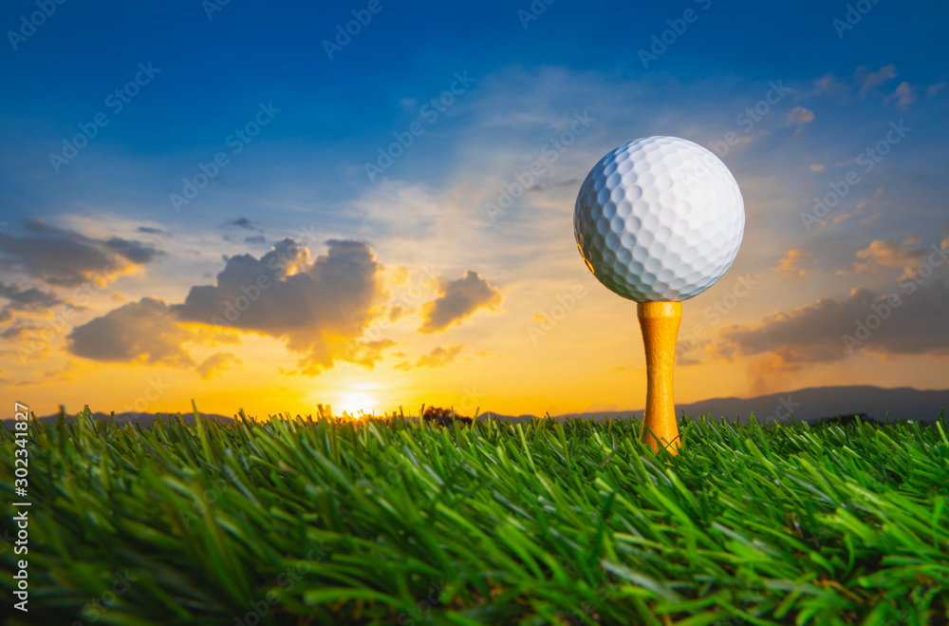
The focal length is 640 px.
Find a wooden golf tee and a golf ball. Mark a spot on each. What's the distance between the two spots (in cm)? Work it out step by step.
Wooden golf tee: at (660, 370), depth ≈ 15.8 cm
Golf ball: at (659, 218), depth ≈ 15.9 cm
Difference across the image ≈ 3.8 cm
Depth difference = 15.9 - 15.8 = 0.1 cm
Straight-line distance = √(difference across the image² + depth difference²) = √(3.8² + 0.1²) = 3.8 cm
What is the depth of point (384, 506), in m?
0.09
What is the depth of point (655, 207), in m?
0.16
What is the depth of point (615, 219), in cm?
16.4
